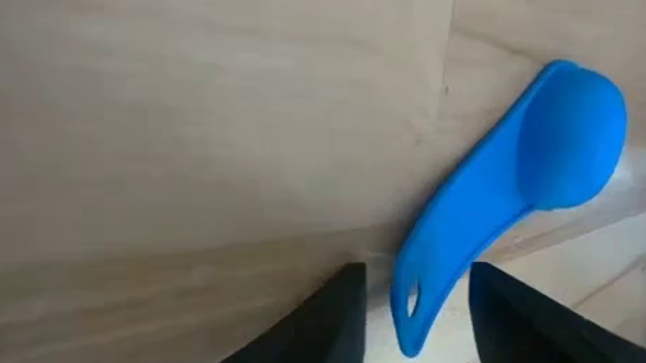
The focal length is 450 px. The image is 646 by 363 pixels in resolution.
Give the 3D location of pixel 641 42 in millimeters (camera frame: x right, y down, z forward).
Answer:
(148, -65, 195)

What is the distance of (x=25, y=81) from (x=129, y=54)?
13 millimetres

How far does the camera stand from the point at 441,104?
4.29 inches

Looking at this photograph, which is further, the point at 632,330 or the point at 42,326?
the point at 632,330

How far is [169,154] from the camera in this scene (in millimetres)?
71

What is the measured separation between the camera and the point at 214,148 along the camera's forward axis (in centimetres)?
7.5

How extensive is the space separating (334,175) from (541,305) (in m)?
0.047

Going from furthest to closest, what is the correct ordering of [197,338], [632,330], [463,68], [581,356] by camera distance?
[632,330] > [463,68] > [197,338] > [581,356]

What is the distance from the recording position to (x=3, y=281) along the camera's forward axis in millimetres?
61

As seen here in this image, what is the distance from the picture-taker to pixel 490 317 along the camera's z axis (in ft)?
0.278

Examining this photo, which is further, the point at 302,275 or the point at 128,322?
the point at 302,275

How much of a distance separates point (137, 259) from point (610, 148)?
0.129 m

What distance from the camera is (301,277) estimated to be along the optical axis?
0.093m

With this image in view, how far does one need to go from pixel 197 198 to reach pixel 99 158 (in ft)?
0.052

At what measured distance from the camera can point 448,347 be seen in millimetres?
140

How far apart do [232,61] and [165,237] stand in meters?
0.030

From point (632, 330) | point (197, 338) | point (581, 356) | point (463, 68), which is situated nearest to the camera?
point (581, 356)

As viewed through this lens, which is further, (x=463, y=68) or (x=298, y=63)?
(x=463, y=68)

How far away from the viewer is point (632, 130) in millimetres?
218

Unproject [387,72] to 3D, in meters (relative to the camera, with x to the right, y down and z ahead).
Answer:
(0.014, -0.023, 0.096)

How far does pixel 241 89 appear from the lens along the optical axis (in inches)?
3.00

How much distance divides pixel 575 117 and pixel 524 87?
0.018 meters

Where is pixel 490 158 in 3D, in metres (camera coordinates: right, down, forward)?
(0.047, -0.006, 0.122)
